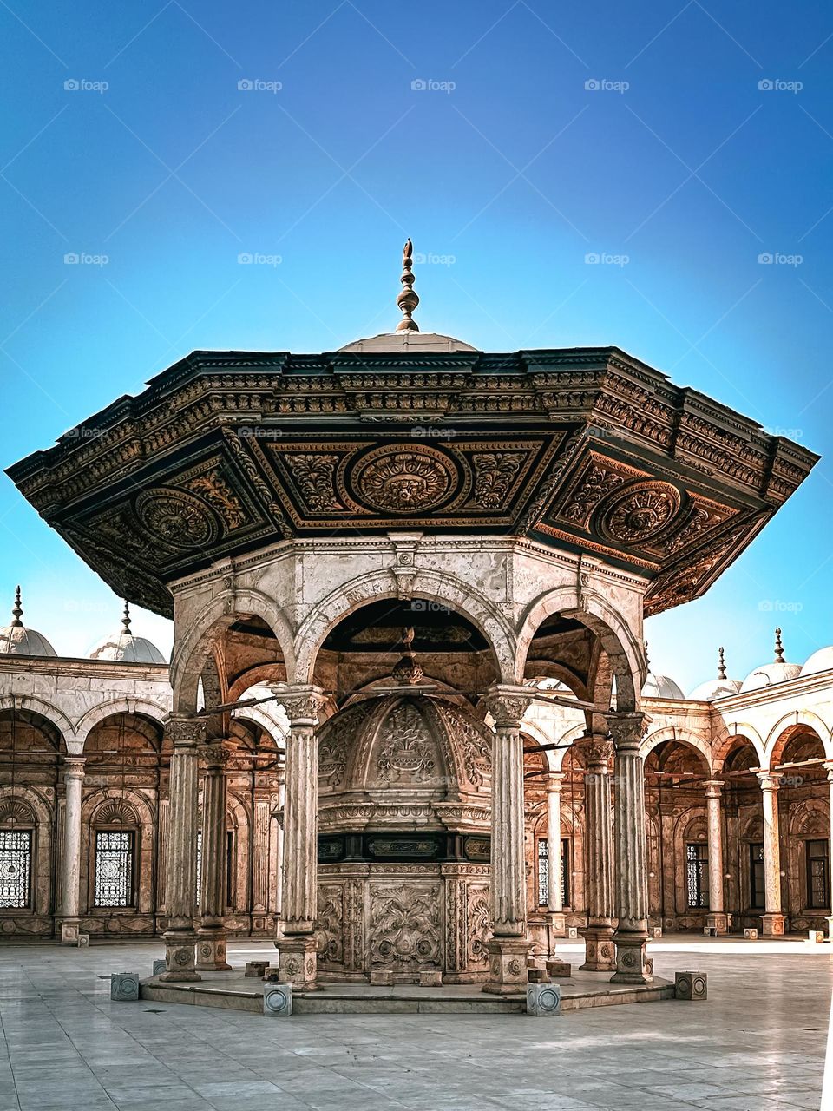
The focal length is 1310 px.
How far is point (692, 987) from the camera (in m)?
12.781
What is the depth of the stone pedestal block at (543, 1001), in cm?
1095.3
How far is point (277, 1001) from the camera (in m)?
11.031
